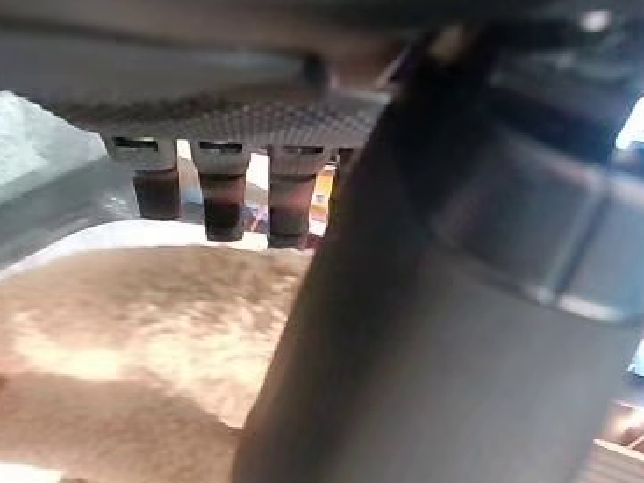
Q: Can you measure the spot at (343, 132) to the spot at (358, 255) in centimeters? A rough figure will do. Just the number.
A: 3
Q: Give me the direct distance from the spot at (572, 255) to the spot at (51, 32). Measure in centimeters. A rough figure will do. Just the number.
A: 6
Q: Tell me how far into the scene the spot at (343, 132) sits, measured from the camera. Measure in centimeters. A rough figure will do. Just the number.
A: 8
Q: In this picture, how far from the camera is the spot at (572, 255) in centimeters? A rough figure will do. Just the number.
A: 5
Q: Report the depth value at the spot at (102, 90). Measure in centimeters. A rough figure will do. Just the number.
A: 7
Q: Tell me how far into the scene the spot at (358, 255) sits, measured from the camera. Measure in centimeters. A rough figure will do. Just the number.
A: 6
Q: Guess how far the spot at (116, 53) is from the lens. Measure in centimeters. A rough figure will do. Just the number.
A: 6
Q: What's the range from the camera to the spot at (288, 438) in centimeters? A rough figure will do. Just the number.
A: 7
